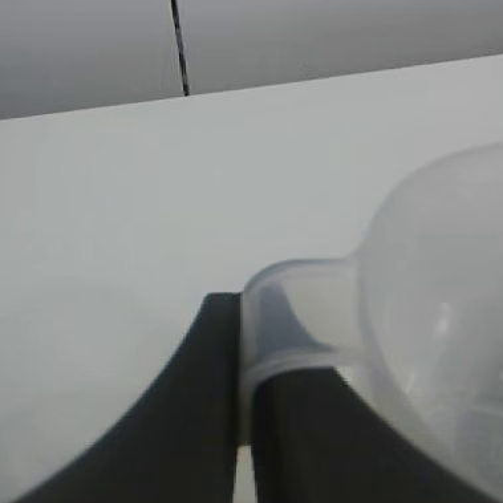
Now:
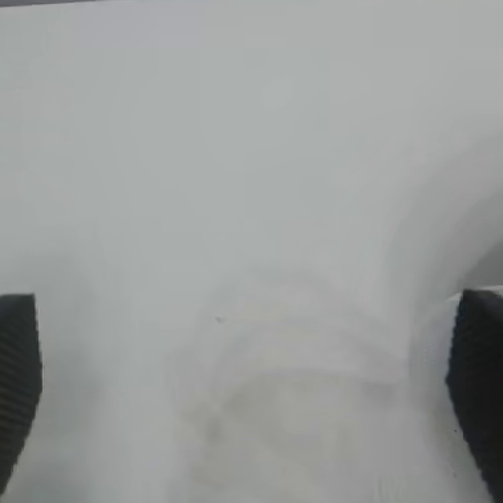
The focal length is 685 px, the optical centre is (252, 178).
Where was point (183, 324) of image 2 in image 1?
hidden
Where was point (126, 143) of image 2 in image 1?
[91, 258]
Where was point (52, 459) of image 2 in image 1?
out of view
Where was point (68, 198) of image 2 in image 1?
[22, 323]
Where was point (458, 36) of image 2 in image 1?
[447, 125]
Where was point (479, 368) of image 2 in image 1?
on the gripper
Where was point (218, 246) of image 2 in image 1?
hidden
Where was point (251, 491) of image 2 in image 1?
out of view
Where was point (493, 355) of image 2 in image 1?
on the gripper
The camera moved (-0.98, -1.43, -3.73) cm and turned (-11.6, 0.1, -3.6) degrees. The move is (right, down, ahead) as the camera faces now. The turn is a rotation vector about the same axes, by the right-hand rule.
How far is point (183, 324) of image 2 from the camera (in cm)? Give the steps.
In image 1: hidden, so can't triangulate
Depth by eye ~ 28.3 cm
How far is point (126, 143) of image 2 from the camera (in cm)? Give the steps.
In image 1: (91, 258)
Lens distortion: small
Corrected for the turn = (91, 258) rotated by (11.6, -0.1, 3.6) degrees = (90, 109)
Parallax in x = 90 - 126 = -36 px
Pixels from centre = 90 - 252 = -162 px
Depth = (focal length * move right - pixels from centre * move ahead) / parallax = (685 * (-0.98) - (-162) * (-3.73)) / (-36) = (-671.3 - 604.26) / (-36) = -1275.56 / (-36) = 35.4 cm
